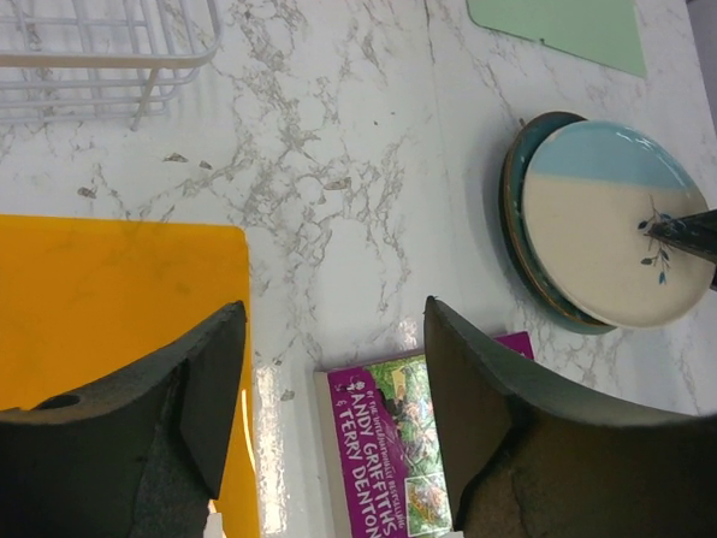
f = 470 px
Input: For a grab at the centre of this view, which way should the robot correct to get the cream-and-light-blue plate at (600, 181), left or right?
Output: right
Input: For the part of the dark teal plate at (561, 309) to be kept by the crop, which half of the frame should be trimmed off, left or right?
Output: left
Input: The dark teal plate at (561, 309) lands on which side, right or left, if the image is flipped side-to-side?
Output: left
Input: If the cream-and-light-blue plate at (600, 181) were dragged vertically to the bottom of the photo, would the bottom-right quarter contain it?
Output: yes
